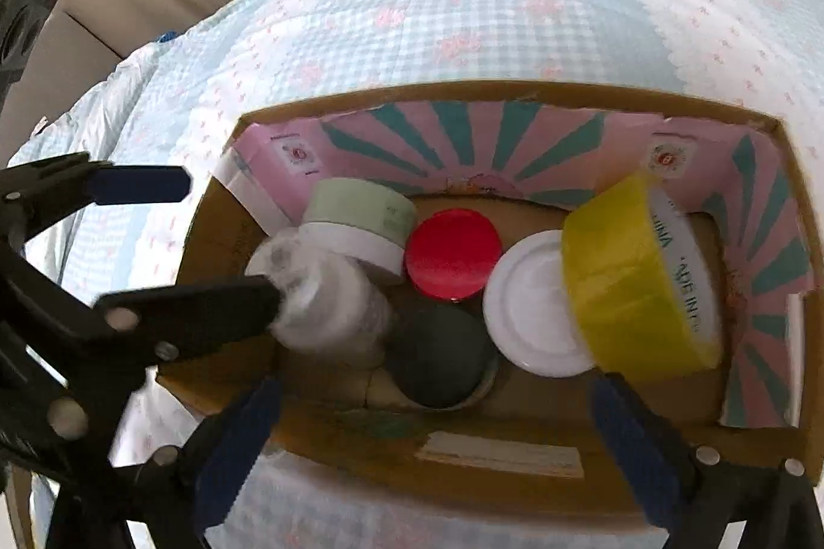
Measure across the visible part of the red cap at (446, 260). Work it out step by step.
Physical span ≈ 4.8 cm
Opposite edges: (428, 295), (474, 211)
Span in pixels = √((474 - 428)² + (295 - 211)²) = 96 px
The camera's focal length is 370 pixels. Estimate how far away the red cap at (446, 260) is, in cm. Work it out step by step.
Depth = focal length · physical span / span in pixels = 370 · 4.8 / 96 = 18.5 cm
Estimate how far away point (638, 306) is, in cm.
10.8
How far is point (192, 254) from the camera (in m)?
0.185
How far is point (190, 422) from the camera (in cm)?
24.0
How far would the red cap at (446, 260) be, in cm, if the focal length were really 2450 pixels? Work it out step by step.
Depth = focal length · physical span / span in pixels = 2450 · 4.8 / 96 = 122.5 cm
